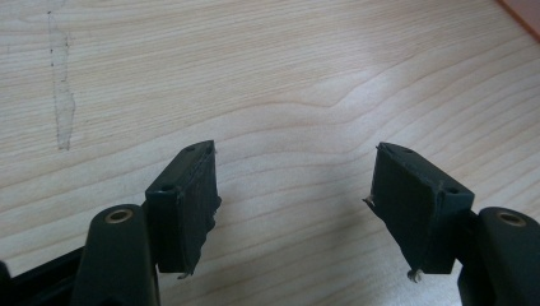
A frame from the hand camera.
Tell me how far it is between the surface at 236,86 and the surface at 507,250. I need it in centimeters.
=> approx. 11.8 cm
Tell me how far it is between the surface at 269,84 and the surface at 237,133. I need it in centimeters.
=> approx. 3.1 cm
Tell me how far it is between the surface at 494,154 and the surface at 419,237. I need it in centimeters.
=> approx. 8.3 cm
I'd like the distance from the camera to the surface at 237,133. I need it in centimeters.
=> approx. 12.7 cm
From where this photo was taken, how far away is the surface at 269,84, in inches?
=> approx. 5.5 in
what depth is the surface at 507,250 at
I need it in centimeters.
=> approx. 5.5 cm
